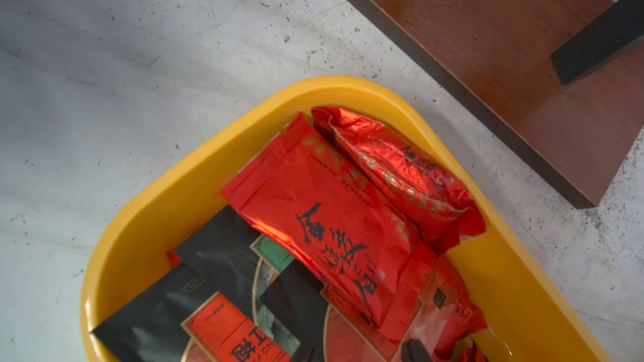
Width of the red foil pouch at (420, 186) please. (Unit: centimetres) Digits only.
2.6
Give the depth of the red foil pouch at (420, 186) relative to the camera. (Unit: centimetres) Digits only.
11.7
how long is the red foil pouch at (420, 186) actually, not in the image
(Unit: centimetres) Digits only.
8.3
